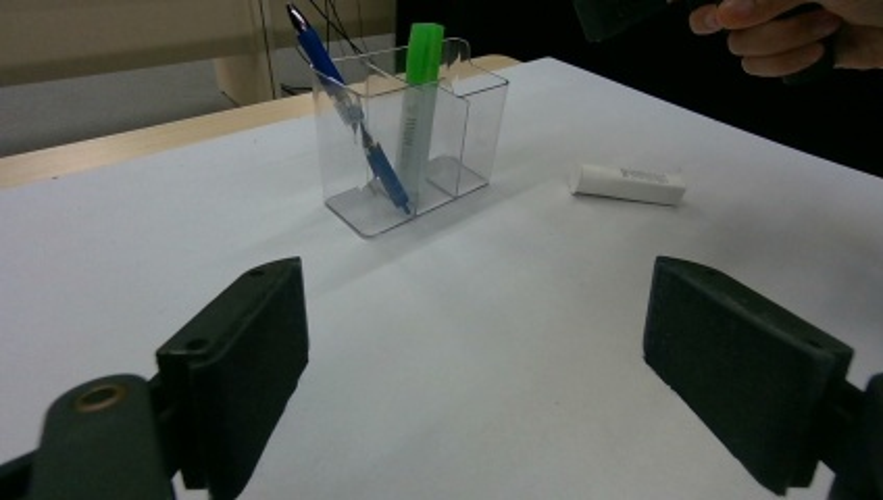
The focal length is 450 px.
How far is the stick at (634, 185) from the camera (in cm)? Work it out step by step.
True span ≈ 9.0 cm
Edges: (571, 178), (683, 191)
Span in the image = sqrt((683 - 571)^2 + (191 - 178)^2) = 113 px
Distance from the camera = focal length * true span / span in the image = 450 * 9.0 / 113 = 35.8 cm
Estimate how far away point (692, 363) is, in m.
0.085
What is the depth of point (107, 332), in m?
0.236
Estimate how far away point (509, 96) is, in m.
0.533
